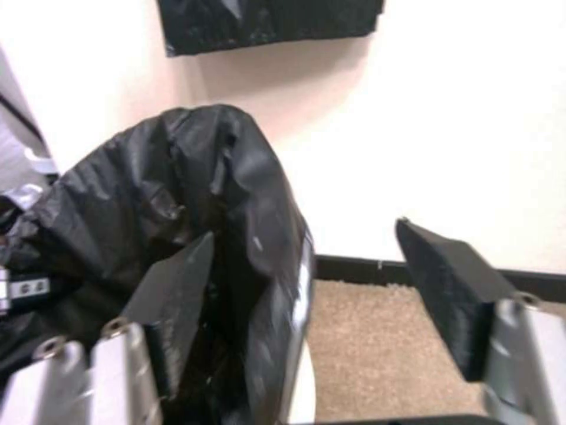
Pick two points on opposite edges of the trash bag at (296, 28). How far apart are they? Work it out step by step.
True size ~ 30.8 cm
Opposite edges: (163, 28), (374, 28)
Size in the image = 374 - 163 = 211 px
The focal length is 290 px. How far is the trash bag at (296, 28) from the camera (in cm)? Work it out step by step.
Distance from the camera = focal length * true size / size in the image = 290 * 30.8 / 211 = 42.3 cm
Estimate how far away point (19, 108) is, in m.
0.913
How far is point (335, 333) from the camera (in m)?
0.611
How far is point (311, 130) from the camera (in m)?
0.550
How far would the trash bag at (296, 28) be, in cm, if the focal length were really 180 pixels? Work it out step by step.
Distance from the camera = focal length * true size / size in the image = 180 * 30.8 / 211 = 26.3 cm
